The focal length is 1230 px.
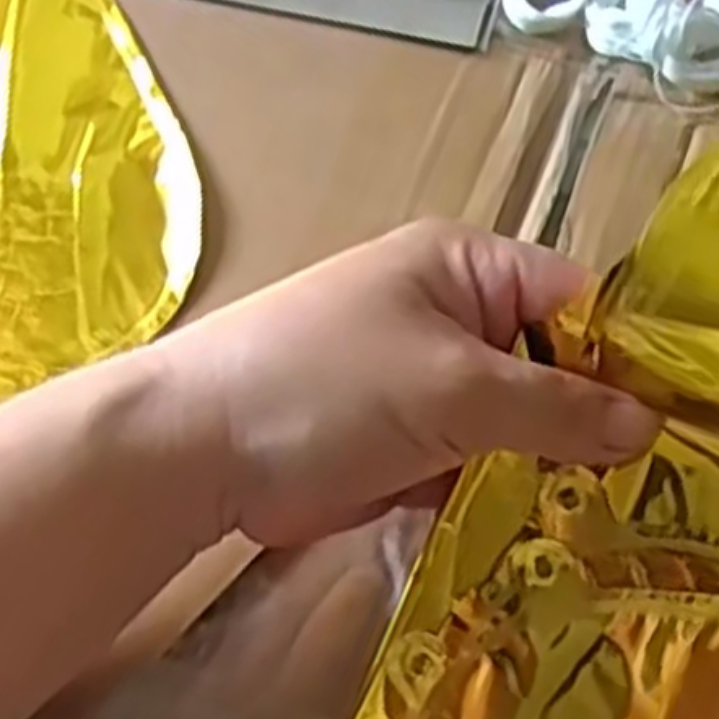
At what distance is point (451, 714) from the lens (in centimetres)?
29.9

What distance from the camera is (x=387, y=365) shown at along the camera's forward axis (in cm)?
26.9

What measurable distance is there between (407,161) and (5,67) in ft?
0.470

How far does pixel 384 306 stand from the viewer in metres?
0.279

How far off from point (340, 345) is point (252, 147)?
0.142 metres

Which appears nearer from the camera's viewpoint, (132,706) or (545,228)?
(132,706)

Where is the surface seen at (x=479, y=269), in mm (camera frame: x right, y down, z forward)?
(29, -21, 292)

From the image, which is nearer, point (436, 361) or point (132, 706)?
point (436, 361)

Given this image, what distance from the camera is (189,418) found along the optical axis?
0.270 metres

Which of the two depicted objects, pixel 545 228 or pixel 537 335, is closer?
pixel 537 335

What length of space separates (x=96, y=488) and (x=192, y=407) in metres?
0.026

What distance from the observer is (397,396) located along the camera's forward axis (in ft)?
0.878

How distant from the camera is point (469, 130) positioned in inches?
15.42

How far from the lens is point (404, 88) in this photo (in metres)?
0.399

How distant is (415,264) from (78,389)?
0.081m

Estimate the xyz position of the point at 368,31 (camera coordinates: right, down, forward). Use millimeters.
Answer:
(3, -108, 410)

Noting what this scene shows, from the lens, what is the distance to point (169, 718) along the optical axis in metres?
0.324

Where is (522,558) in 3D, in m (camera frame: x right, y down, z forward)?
(0.041, 0.049, 0.301)

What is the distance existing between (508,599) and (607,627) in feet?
0.083

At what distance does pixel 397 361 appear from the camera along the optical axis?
27.0 centimetres

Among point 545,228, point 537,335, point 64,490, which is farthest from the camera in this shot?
point 545,228

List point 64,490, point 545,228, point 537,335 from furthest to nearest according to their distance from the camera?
point 545,228
point 537,335
point 64,490

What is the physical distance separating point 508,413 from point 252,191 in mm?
144
